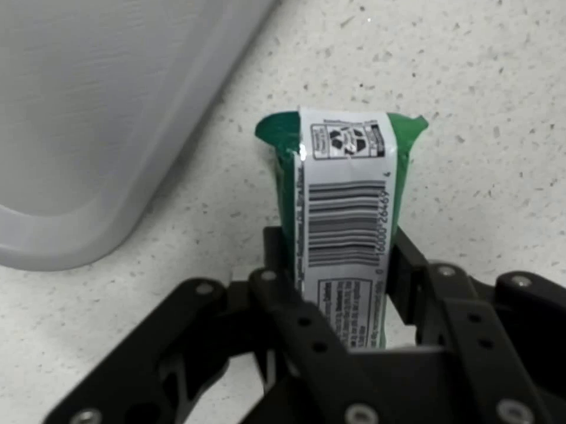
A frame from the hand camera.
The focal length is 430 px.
**The grey round-cornered plastic tray at (44,95) and the white label at (345,177): which one is nearer to the camera?
Options: the white label | the grey round-cornered plastic tray**
the white label

**To grasp the barcode at (348,205), what opening width is needed?**
26 mm

**Give me the range from the camera to the barcode at (348,205).
Options: 491 mm | 138 mm | 260 mm**
138 mm

**How far is the barcode at (348,205) located from the grey round-cornered plastic tray at (44,95)?
Options: 269 mm | 126 mm | 573 mm | 1221 mm**
126 mm

